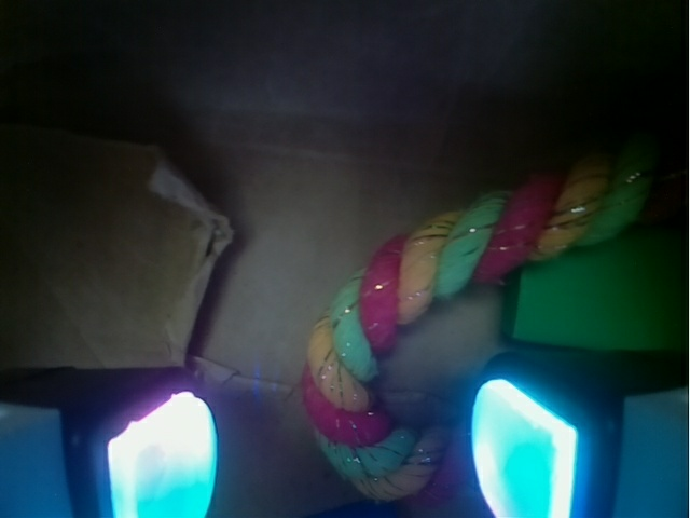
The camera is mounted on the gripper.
How far is the spot at <52, 127> from where the picture was taken in inches? No need to be exact.
3 in

For the log: distance between the spot at <183, 159> and the spot at <60, 317> in inches? No need to be exact.
2 in

The spot at <129, 278> and the spot at <455, 242>: which of them is farther from the lens?
The spot at <129, 278>

Is the separation between the spot at <183, 159> and the camera under 1.4 in? (yes/no)
No

